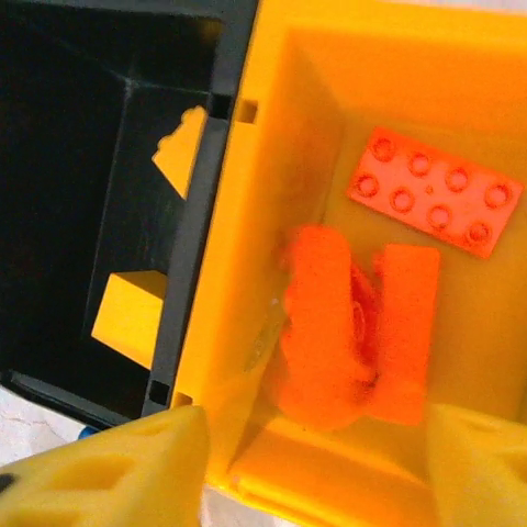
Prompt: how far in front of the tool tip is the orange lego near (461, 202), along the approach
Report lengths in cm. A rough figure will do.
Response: 9

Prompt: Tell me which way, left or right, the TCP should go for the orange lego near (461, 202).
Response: right

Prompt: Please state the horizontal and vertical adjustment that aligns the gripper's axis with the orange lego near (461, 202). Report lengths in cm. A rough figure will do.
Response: right: 6 / up: 2

